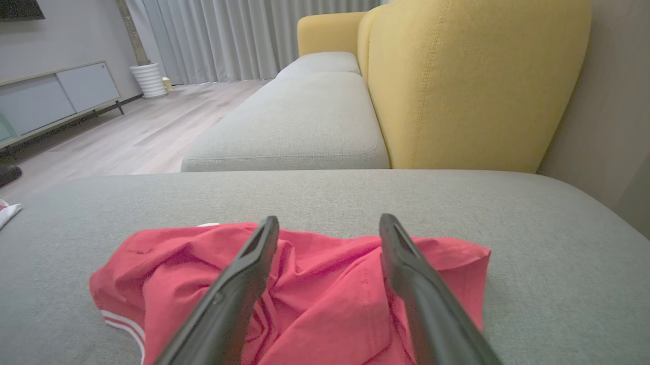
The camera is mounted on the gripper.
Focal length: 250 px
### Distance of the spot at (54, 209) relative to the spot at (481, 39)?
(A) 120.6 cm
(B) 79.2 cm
B

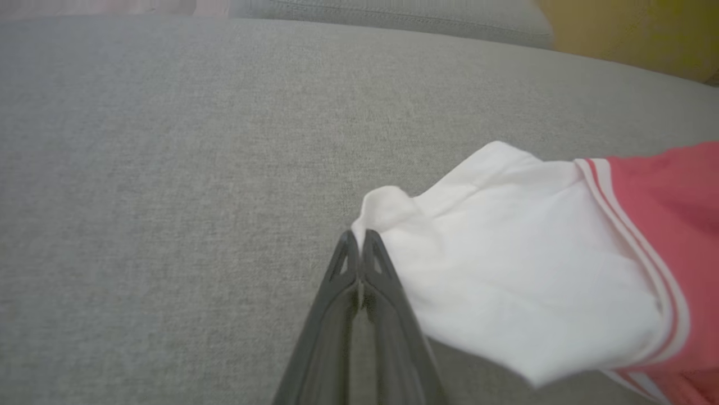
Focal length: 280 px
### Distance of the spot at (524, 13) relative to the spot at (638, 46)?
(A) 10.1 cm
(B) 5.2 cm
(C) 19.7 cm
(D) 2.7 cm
C

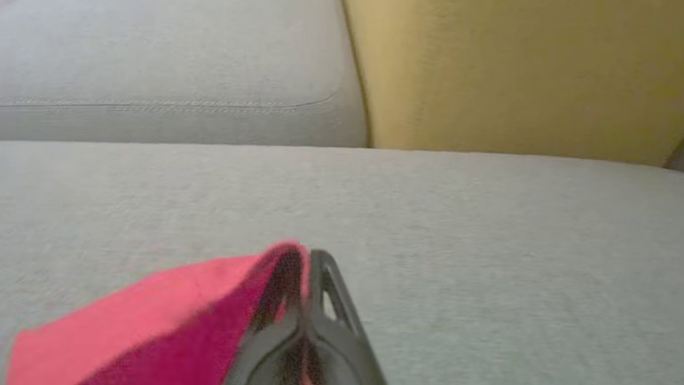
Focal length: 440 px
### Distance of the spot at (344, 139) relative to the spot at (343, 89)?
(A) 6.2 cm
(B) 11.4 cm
A

